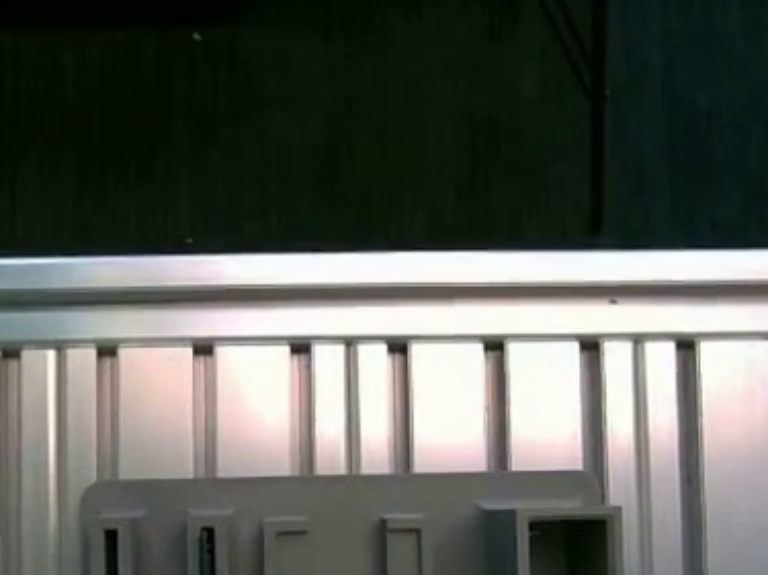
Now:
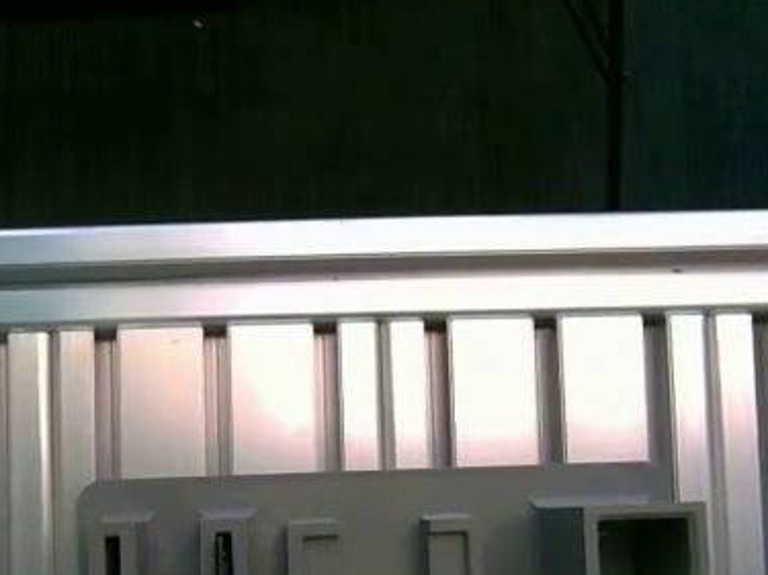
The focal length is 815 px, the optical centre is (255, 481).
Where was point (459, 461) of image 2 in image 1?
[417, 467]
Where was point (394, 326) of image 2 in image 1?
[361, 347]
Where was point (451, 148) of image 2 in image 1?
[440, 160]
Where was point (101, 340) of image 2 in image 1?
[103, 356]
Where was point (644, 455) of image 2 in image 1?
[578, 464]
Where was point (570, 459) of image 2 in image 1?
[513, 467]
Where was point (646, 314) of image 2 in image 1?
[582, 340]
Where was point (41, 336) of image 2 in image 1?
[50, 352]
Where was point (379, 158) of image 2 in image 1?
[371, 170]
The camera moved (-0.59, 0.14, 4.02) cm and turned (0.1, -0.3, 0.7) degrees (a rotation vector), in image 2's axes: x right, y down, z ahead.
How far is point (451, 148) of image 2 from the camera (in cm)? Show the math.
In image 1: (440, 160)
Lens distortion: small
Without the rotation = (440, 160) rotated by (-0.1, 0.3, -0.7) degrees = (440, 159)
Disparity in x = 440 - 451 = -11 px
Pixels from centre = 440 - 255 = 185 px
Depth = (focal length × move right - pixels from centre × move ahead) / disparity = (815 × (-0.59) - 185 × 4.02) / (-11) = (-480.85 - 743.7) / (-11) = -1224.55 / (-11) = 111.3 cm
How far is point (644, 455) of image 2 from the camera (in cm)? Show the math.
In image 1: (578, 464)
Lens distortion: small
Without the rotation = (578, 464) rotated by (-0.1, 0.3, -0.7) degrees = (583, 461)
Disparity in x = 583 - 644 = -61 px
Pixels from centre = 583 - 255 = 328 px
Depth = (focal length × move right - pixels from centre × move ahead) / disparity = (815 × (-0.59) - 328 × 4.02) / (-61) = (-480.85 - 1318.56) / (-61) = -1799.41 / (-61) = 29.5 cm
